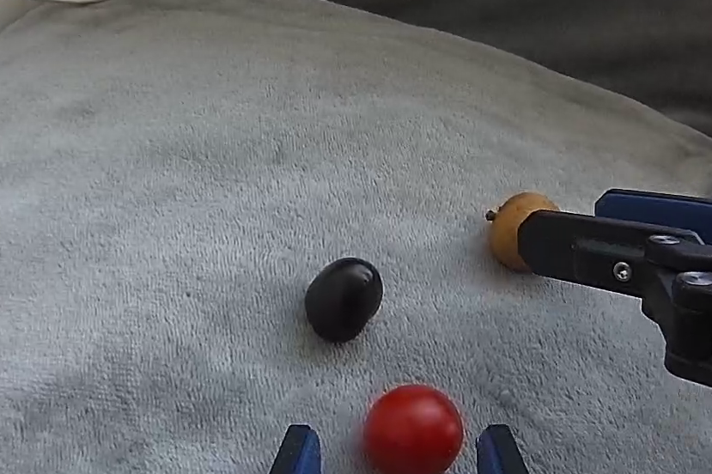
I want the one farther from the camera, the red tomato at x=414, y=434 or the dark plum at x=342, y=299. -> The dark plum
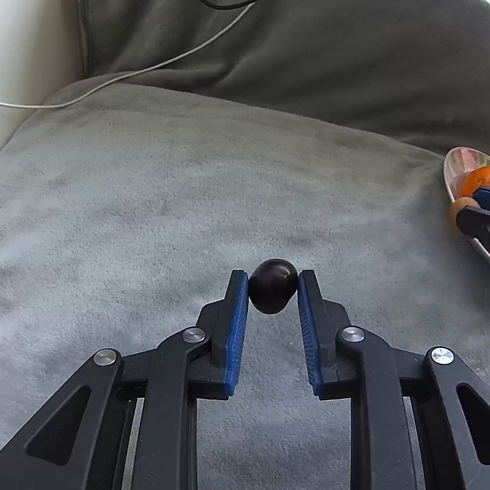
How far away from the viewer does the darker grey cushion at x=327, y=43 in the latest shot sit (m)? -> 0.256 m
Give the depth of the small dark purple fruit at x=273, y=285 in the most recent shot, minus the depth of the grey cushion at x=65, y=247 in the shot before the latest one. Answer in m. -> -0.030 m
